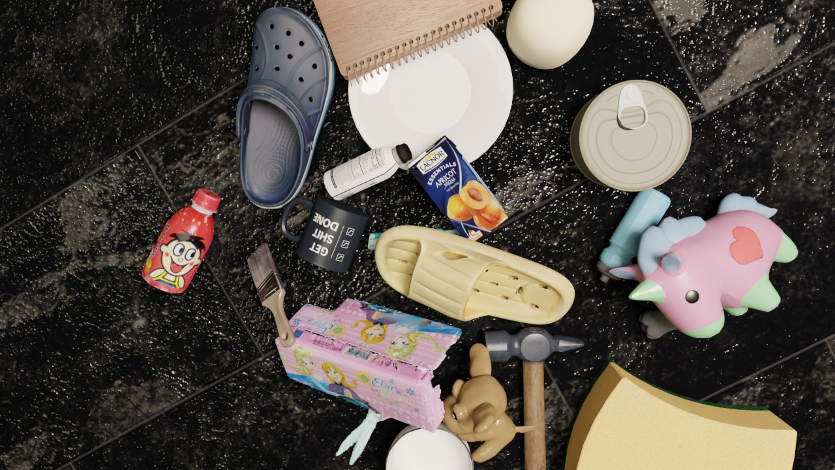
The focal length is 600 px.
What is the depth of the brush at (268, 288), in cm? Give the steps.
Edge pixels: (255, 250), (292, 345)
Actual size parallel to the image plane ≈ 13.2 cm
Apparent size = √((292 - 255)² + (345 - 250)²) = 102 px
Distance = focal length · actual size / apparent size = 600 · 13.2 / 102 = 77.6 cm
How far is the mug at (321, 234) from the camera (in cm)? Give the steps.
Edge pixels: (282, 214), (358, 245)
Actual size parallel to the image plane ≈ 10.6 cm
Apparent size = √((358 - 282)² + (245 - 214)²) = 82 px
Distance = focal length · actual size / apparent size = 600 · 10.6 / 82 = 77.6 cm
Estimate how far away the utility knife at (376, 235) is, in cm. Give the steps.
Edge pixels: (367, 245), (456, 229)
Actual size parallel to the image plane ≈ 12.0 cm
Apparent size = √((456 - 367)² + (245 - 229)²) = 90 px
Distance = focal length · actual size / apparent size = 600 · 12.0 / 90 = 80.0 cm
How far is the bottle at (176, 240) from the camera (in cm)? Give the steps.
Edge pixels: (210, 190), (159, 289)
Actual size parallel to the image plane ≈ 14.6 cm
Apparent size = √((210 - 159)² + (289 - 190)²) = 111 px
Distance = focal length · actual size / apparent size = 600 · 14.6 / 111 = 78.9 cm
